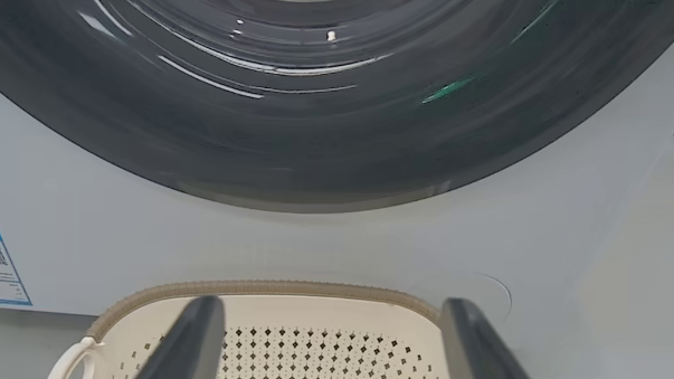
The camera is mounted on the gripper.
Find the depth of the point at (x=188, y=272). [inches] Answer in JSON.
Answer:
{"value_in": 18.2}
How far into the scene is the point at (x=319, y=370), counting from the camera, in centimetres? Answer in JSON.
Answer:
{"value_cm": 45.7}
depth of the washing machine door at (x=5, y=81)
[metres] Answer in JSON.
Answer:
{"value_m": 0.319}
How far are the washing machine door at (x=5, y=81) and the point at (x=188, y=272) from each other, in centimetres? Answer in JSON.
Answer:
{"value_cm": 20.6}
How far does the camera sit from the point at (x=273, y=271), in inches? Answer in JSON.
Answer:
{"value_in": 18.1}
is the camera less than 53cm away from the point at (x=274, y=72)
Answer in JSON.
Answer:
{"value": true}
